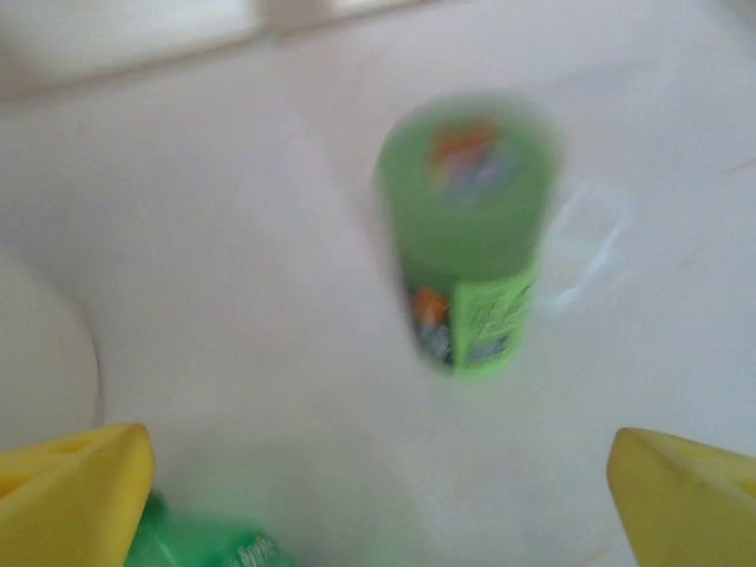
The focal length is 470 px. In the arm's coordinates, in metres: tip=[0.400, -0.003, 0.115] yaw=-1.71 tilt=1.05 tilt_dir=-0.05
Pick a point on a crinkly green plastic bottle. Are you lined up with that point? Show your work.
Crinkly green plastic bottle: at (195, 547)
Going straight down, the gripper lands at: (421, 513)
Error right in the image ≈ -0.066 m
Error up in the image ≈ -0.014 m
Image right, in the arm's axes = (cos(yaw), sin(yaw)) = (cos(-1.71), sin(-1.71)) = (-0.139, -0.990)
Image up, in the arm's axes = (-sin(yaw), cos(yaw)) = (0.990, -0.139)
Move = error right · image right + error up · image up = -0.066 · (-0.139, -0.990) + (-0.014) · (0.990, -0.139) = (-0.005, 0.067) m
New position = tip + move = (0.400, -0.003) + (-0.005, 0.067) = (0.395, 0.064) m
Distance to move = √((-0.005)² + 0.067²) = 0.067 m
Lined up (within 0.02 m)? 0.067 ≥ 0.02, so no
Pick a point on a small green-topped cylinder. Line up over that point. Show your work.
Small green-topped cylinder: at (467, 236)
Going straight down, the gripper lands at: (421, 513)
Error right in the image ≈ 0.022 m
Error up in the image ≈ 0.056 m
Image right, in the arm's axes = (cos(yaw), sin(yaw)) = (cos(-1.71), sin(-1.71)) = (-0.139, -0.990)
Image up, in the arm's axes = (-sin(yaw), cos(yaw)) = (0.990, -0.139)
Move = error right · image right + error up · image up = 0.022 · (-0.139, -0.990) + 0.056 · (0.990, -0.139) = (0.052, -0.030) m
New position = tip + move = (0.400, -0.003) + (0.052, -0.030) = (0.452, -0.033) m
Distance to move = √(0.052² + (-0.030)²) = 0.060 m
Already lined up (within 0.02 m)? 0.060 ≥ 0.02, so no
